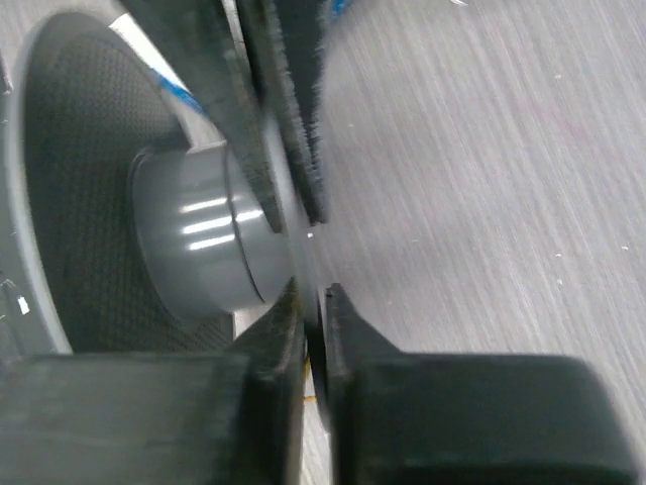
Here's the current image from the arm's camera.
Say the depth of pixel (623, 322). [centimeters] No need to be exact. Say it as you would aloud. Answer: thirty-two centimetres
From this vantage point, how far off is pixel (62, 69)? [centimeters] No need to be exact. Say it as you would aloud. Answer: twelve centimetres
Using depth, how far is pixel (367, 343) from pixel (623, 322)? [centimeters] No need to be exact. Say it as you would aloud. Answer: thirty-three centimetres
